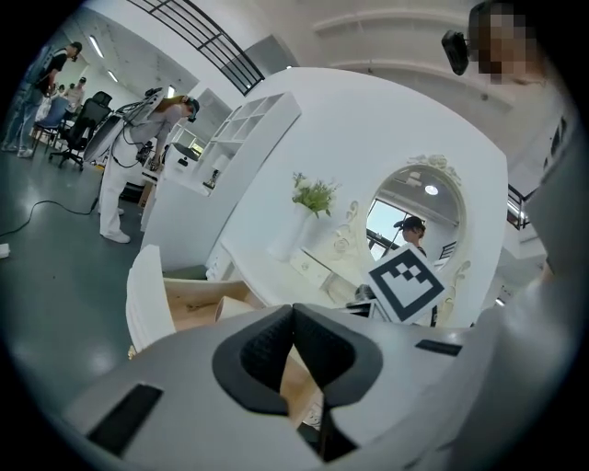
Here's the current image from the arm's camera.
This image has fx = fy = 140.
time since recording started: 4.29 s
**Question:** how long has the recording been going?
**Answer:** 4.29 s

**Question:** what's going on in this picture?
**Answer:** a gripper is held in front of a white vanity with a mirror, an open drawer and a plant, while other people are around in a big indoor room.

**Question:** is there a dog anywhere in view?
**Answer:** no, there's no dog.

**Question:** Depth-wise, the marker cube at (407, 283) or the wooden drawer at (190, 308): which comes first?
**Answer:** The marker cube is the nearer one.

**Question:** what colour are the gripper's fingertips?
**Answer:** the gripper's fingertips are black.

